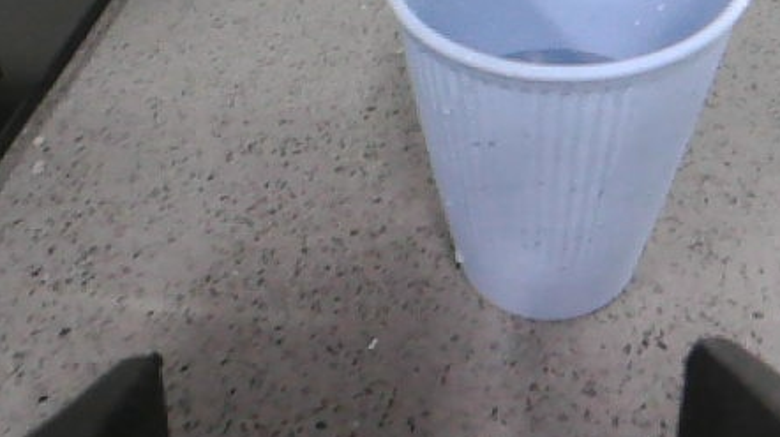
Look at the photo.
Q: Is the light blue ribbed cup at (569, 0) located at the right of the gripper, in this picture?
[A] No [B] Yes
A: B
Q: How far ahead of the fingertips, along the approach axis, is the light blue ribbed cup?
[A] 14.5 cm [B] 21.5 cm
A: A
